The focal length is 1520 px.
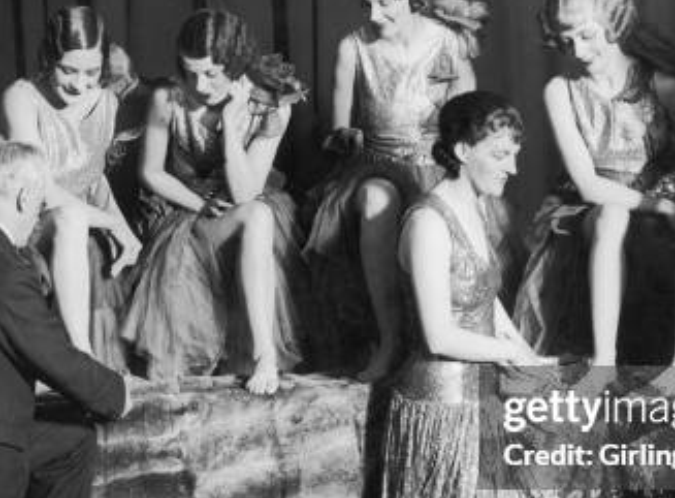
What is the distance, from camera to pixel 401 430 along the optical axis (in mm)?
3572

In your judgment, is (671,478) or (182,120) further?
(182,120)

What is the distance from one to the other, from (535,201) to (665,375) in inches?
57.2

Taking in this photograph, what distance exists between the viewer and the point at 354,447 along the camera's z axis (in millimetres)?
3721

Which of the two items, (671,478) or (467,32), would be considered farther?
(467,32)

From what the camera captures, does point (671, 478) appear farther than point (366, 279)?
No

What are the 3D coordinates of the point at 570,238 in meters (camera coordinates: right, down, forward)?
(0.58, -0.03, 3.79)

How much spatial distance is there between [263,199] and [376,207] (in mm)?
319

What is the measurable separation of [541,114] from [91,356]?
6.07 ft

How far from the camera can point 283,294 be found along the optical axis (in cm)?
399

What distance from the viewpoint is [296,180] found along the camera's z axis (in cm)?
460

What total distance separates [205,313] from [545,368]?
2.93 feet

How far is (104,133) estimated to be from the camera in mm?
4049

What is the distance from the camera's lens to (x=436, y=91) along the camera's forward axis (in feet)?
13.7

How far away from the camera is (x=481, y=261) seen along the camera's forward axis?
11.5ft

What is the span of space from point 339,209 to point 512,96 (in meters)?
1.04

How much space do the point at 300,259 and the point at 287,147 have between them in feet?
2.37

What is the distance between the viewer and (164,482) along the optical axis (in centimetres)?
354

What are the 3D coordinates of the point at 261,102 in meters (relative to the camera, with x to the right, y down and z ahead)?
(-0.20, -0.38, 4.00)

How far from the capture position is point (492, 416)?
3.50 m

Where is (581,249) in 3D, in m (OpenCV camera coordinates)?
(0.61, 0.00, 3.77)
